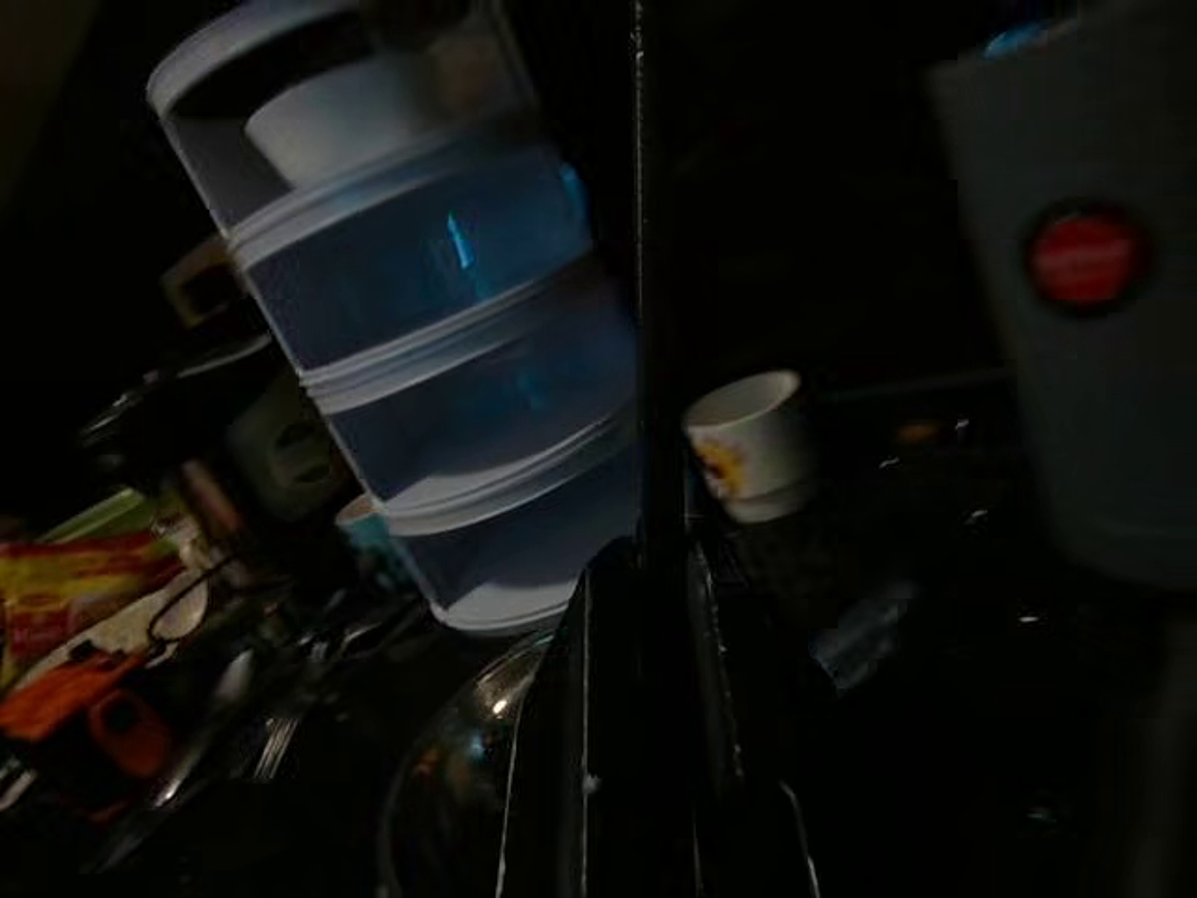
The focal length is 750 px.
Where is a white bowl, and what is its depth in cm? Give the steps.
Position in the image: (363, 111)
Edges: (262, 152), (435, 81)
Apparent size = √((435 - 262)² + (152 - 81)²) = 187 px
Physical size ≈ 13.7 cm
Depth = focal length · physical size / apparent size = 750 · 13.7 / 187 = 54.9 cm
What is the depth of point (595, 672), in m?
0.077
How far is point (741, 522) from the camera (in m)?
0.555
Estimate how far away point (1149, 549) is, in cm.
32.4
